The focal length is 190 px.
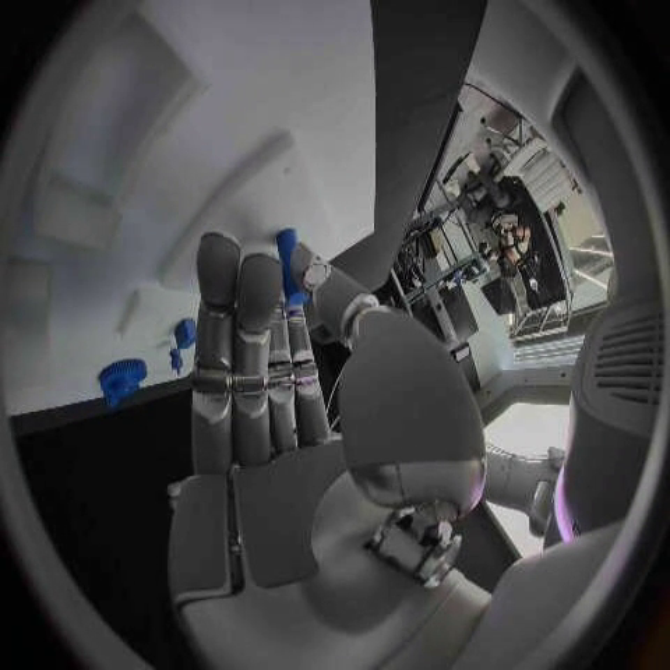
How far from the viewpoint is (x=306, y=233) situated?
0.155 metres

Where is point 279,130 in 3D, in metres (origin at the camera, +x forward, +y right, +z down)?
(0.069, -0.024, -0.079)

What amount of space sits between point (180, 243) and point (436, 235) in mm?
1501

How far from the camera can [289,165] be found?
8.9cm

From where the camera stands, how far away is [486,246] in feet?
5.209

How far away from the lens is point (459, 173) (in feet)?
5.182

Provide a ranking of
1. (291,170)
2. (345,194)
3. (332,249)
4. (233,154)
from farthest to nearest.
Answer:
(332,249) > (345,194) > (291,170) > (233,154)

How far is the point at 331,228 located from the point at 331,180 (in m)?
0.053

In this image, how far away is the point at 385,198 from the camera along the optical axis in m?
0.176

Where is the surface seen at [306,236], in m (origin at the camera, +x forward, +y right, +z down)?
(0.158, -0.021, -0.070)

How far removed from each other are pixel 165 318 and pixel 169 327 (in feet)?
0.051

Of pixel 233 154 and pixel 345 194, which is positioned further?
pixel 345 194

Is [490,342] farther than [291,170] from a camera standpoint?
Yes

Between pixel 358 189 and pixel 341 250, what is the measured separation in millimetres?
85

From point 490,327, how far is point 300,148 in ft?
12.995

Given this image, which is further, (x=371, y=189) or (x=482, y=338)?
(x=482, y=338)

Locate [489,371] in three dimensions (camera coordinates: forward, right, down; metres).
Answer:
(2.781, 3.029, 0.575)

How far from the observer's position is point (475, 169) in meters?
1.454

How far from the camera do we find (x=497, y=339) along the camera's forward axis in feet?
8.724

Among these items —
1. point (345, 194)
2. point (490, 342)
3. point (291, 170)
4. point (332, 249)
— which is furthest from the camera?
point (490, 342)

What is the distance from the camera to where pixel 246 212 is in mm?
99

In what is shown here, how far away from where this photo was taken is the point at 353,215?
0.554ft

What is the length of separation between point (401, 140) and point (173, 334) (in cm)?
25.1
